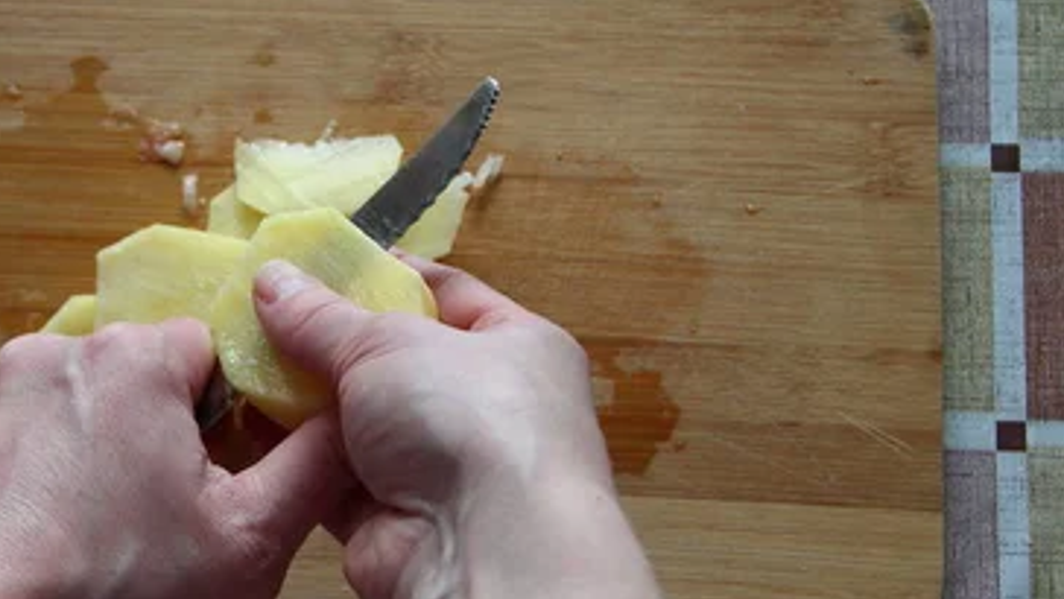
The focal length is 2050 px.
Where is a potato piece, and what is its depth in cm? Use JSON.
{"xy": [325, 264], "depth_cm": 52.3}
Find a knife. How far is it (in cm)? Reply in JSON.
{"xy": [393, 208], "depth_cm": 55.3}
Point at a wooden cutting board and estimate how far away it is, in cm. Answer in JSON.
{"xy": [591, 223], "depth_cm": 57.8}
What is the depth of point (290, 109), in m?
0.59
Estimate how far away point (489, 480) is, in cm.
45.9
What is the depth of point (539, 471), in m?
0.46
